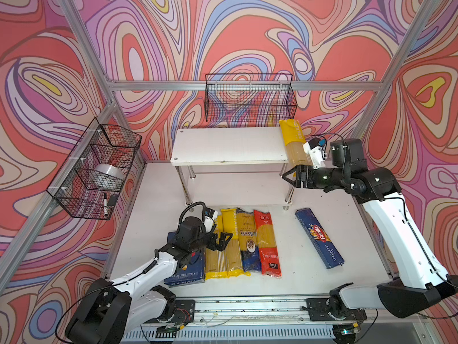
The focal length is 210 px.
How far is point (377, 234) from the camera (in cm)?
99.3
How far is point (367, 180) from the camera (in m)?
0.443
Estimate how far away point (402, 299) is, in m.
0.418
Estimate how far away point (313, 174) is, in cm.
59.4
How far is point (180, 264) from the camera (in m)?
0.621
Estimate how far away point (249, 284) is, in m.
0.817
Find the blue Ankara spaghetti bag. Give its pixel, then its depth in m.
(249, 234), 0.913 m
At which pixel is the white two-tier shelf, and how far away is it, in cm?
(258, 146), 80.2 cm
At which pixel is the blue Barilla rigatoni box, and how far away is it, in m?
(193, 271), 0.773 m
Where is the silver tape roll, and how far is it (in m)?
(108, 171), 0.748 m
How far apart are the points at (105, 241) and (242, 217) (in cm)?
61.4
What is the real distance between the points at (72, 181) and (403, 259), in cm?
89.9
